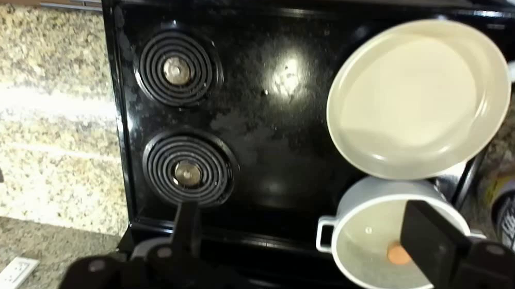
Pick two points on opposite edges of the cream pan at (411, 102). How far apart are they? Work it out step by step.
Real size ≈ 26.8 cm
Edges: (379, 33), (491, 140)
Size in pixels = √((491 - 379)² + (140 - 33)²) = 155 px
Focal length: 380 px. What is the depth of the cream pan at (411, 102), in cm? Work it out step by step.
Depth = focal length · real size / size in pixels = 380 · 26.8 / 155 = 65.7 cm
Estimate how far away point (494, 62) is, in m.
0.609
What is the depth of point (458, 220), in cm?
66.9
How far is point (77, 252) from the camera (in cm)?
103.2
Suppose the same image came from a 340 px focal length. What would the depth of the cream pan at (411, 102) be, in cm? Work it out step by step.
Depth = focal length · real size / size in pixels = 340 · 26.8 / 155 = 58.8 cm
